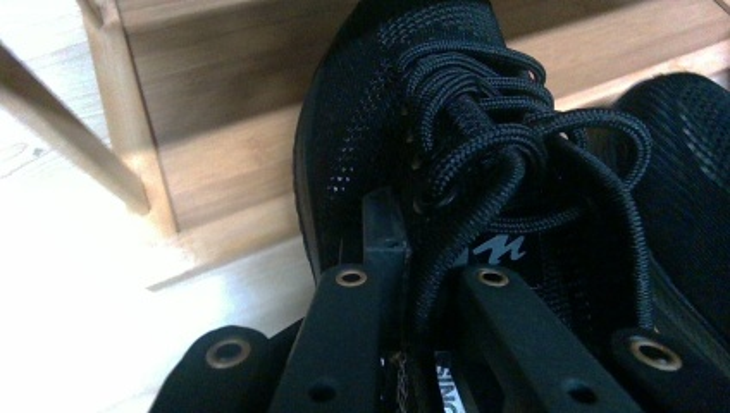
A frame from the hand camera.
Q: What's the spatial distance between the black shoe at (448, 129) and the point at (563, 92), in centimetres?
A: Approximately 19.6 centimetres.
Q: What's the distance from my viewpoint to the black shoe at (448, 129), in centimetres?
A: Approximately 9.3 centimetres.
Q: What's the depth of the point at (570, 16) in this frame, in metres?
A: Approximately 0.276 metres.
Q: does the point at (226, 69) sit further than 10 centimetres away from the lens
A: Yes.
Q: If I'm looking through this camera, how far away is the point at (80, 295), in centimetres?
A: Approximately 17.4 centimetres.
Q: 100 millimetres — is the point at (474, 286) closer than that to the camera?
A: Yes.
